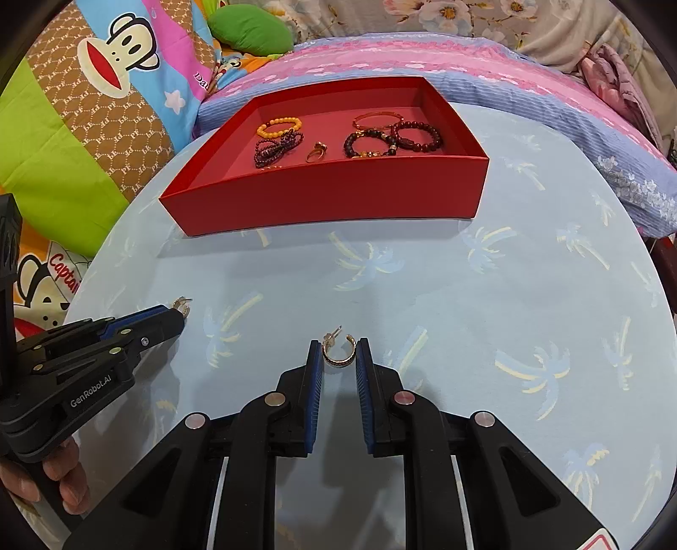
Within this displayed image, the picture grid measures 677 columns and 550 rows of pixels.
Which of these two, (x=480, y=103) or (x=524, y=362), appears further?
(x=480, y=103)

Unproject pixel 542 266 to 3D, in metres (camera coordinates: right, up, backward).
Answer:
(0.134, 0.012, -0.135)

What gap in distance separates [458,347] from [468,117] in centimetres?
30.4

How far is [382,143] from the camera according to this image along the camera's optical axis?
0.238 m

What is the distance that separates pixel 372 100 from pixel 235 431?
0.376 m

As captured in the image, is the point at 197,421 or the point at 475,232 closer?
the point at 197,421

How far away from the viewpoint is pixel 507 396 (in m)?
0.103

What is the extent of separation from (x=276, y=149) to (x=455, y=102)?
0.991ft

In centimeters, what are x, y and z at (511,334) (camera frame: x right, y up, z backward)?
(9.3, -2.7, -11.9)

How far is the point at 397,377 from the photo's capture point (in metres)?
0.091

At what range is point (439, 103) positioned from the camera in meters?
0.203

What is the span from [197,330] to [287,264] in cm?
7.6

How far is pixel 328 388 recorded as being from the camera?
4.86 inches

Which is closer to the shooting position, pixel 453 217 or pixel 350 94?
pixel 453 217

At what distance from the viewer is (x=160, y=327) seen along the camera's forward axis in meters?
0.133

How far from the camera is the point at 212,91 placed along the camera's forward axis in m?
0.446

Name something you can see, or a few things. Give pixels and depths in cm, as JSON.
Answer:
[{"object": "red box", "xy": [326, 199], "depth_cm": 16.4}, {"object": "light blue palm-print cloth", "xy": [508, 296], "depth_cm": 13.0}]

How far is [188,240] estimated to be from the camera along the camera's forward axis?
0.208 meters
